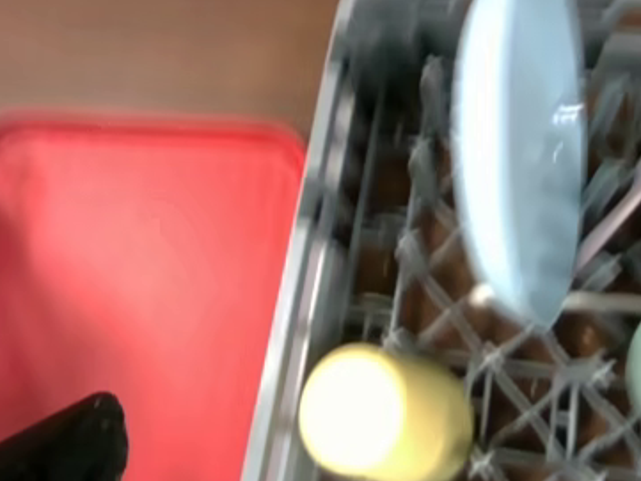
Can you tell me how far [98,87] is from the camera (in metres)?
0.494

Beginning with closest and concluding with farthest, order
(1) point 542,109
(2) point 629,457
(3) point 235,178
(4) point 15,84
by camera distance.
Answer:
(1) point 542,109 → (2) point 629,457 → (3) point 235,178 → (4) point 15,84

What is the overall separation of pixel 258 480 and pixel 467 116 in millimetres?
195

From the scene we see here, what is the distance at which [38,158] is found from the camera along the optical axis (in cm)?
48.5

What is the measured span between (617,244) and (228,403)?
273mm

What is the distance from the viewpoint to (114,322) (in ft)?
1.418

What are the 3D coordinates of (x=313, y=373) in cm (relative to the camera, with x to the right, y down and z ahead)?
(-0.2, 6.5, 28.8)

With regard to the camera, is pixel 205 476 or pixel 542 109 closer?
pixel 542 109

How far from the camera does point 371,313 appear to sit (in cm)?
37.9

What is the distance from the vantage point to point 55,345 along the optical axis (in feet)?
1.441

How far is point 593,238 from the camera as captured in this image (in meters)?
0.318

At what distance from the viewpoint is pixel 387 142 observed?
1.324ft

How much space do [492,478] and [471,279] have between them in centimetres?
12.0

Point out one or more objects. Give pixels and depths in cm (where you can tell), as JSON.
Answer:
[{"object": "light blue plate", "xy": [524, 125]}, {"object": "yellow cup", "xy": [382, 417], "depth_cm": 26.5}]

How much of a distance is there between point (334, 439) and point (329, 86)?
192mm

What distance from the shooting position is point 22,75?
51.5 centimetres

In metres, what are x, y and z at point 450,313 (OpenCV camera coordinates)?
(0.083, 0.046, 0.360)

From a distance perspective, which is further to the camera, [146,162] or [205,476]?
[146,162]
